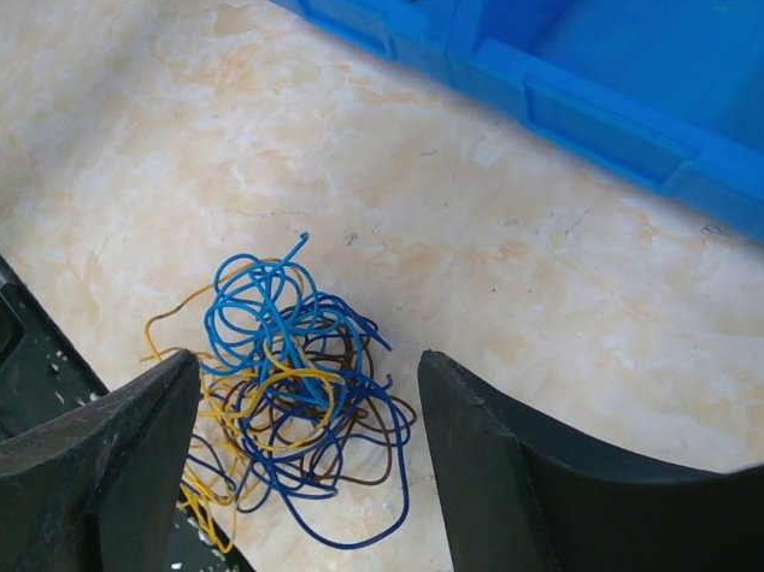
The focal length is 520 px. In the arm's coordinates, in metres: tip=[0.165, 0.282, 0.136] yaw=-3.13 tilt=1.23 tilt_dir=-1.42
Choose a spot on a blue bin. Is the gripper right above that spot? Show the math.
Blue bin: at (676, 83)
Where the gripper would land: (399, 403)
Offset right in the picture ~ 0.146 m
Offset up in the picture ~ 0.147 m
Picture right, in the arm's axes = (cos(yaw), sin(yaw)) = (cos(-3.13), sin(-3.13)) = (-1.000, -0.012)
Picture up, in the arm's axes = (-sin(yaw), cos(yaw)) = (0.012, -1.000)
Move = offset right * picture right + offset up * picture up = 0.146 * (-1.000, -0.012) + 0.147 * (0.012, -1.000) = (-0.144, -0.149) m
New position = tip + move = (0.165, 0.282) + (-0.144, -0.149) = (0.021, 0.133) m
Distance to move = sqrt((-0.144)**2 + (-0.149)**2) = 0.207 m
Lined up (within 0.02 m)? 0.207 >= 0.02, so no
